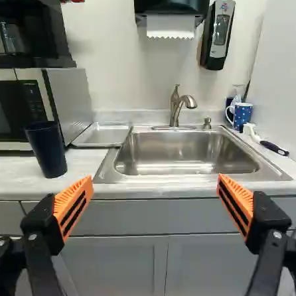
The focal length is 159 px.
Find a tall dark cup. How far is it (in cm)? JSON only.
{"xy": [46, 149], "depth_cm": 47.4}
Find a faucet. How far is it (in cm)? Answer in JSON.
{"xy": [180, 107], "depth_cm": 83.6}
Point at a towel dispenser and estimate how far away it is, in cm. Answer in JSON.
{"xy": [172, 7], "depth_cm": 60.3}
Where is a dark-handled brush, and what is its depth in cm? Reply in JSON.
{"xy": [273, 147], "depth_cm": 65.9}
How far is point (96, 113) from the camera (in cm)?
97.1
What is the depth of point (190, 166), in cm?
91.4
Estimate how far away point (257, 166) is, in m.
0.582
